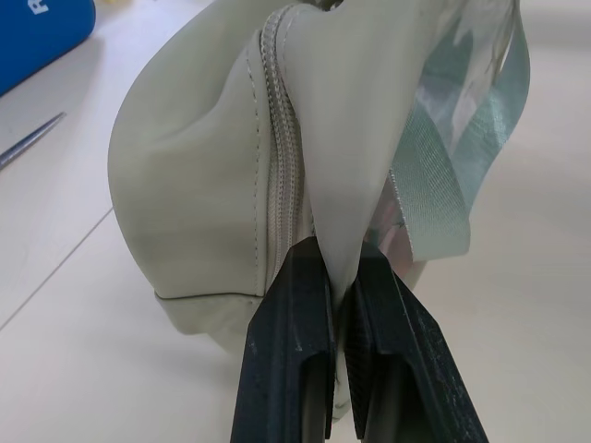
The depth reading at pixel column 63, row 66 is forty-three centimetres.
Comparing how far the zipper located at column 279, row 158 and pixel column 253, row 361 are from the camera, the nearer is pixel column 253, row 361.
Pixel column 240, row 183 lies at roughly ten centimetres from the camera.
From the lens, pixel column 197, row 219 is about eleven centimetres away.
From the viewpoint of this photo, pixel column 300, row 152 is nine centimetres away.
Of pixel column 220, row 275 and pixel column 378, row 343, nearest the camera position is pixel column 378, row 343.
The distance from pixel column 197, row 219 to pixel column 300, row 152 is four centimetres.
